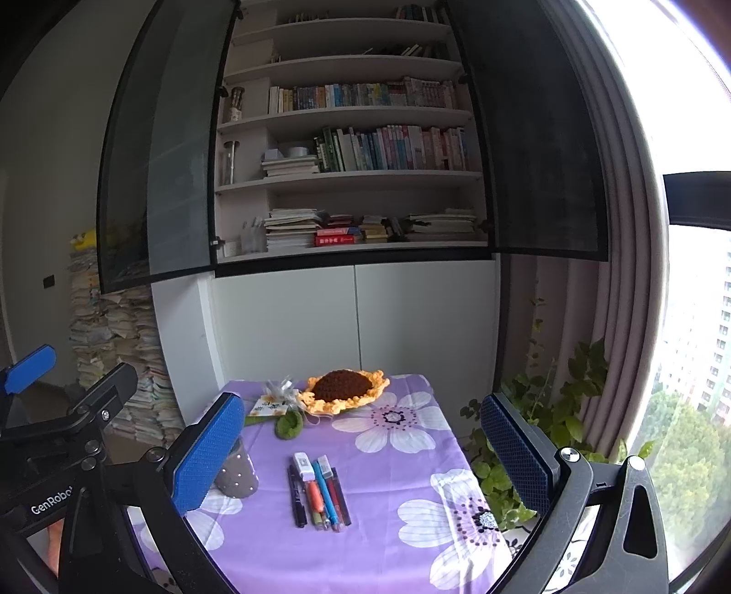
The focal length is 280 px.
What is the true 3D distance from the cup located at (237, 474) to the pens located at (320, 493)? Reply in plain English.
The distance from the cup located at (237, 474) to the pens located at (320, 493) is 130mm.
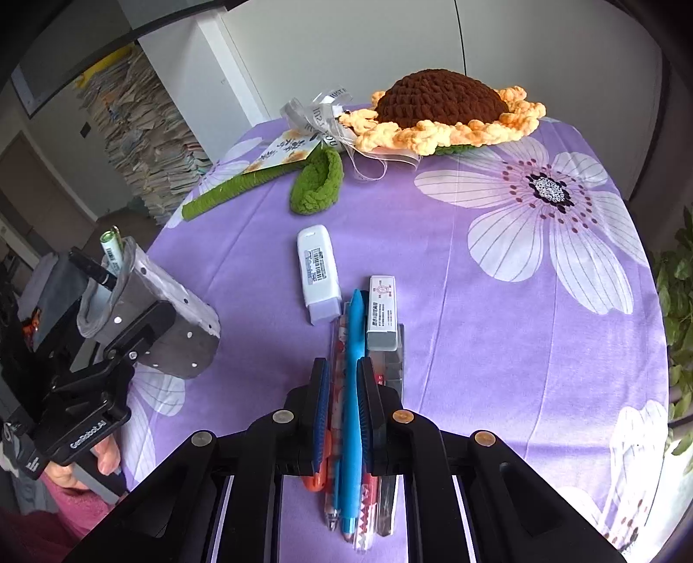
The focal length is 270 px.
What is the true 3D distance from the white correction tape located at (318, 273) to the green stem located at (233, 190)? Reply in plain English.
The distance from the white correction tape located at (318, 273) to the green stem located at (233, 190) is 188mm.
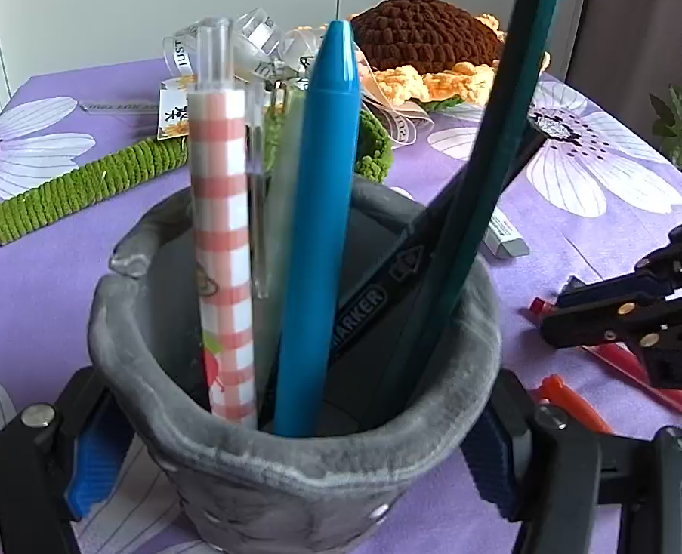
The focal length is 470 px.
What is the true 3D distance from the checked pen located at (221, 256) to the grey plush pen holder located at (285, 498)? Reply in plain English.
The distance from the checked pen located at (221, 256) to the grey plush pen holder located at (285, 498) is 39mm.
